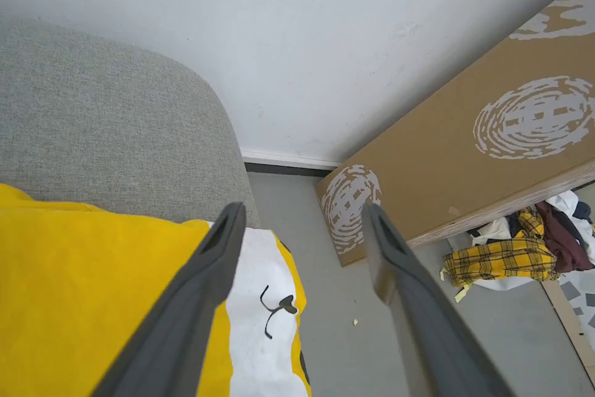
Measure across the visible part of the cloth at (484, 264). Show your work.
Actual size ≈ 26.8 cm
Endpoints: (451, 278), (543, 242)
Apparent size = √((543 − 451)² + (278 − 242)²) = 99 px
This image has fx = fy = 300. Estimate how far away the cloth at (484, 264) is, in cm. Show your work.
Distance from the camera = focal length × actual size ÷ apparent size = 300 × 26.8 ÷ 99 = 81.2 cm
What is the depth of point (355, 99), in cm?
66.5
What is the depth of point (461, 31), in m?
0.56
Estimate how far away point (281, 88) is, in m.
0.57
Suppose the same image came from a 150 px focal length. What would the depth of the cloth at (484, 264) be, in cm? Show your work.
Distance from the camera = focal length × actual size ÷ apparent size = 150 × 26.8 ÷ 99 = 40.6 cm
